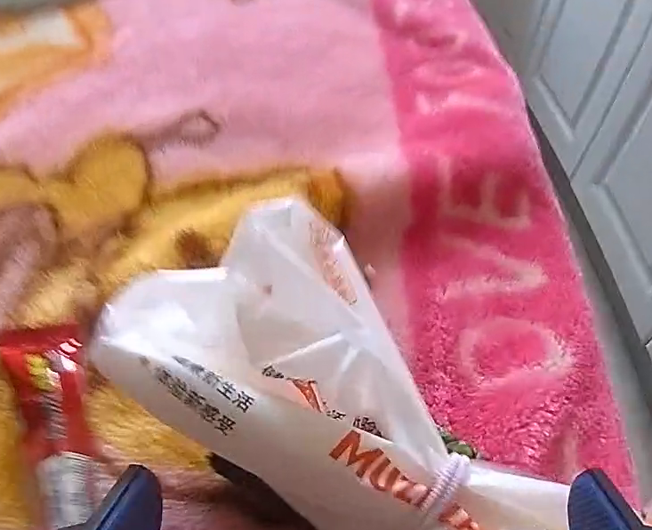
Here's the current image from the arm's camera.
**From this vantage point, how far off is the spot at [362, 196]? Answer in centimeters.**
Roughly 22 cm.

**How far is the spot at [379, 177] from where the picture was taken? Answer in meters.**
The depth is 0.22 m.

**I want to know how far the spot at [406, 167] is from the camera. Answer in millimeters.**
Estimated at 228 mm.

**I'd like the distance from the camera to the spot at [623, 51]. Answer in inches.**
About 33 in.

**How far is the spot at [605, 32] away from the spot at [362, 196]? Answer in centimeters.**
About 96 cm.

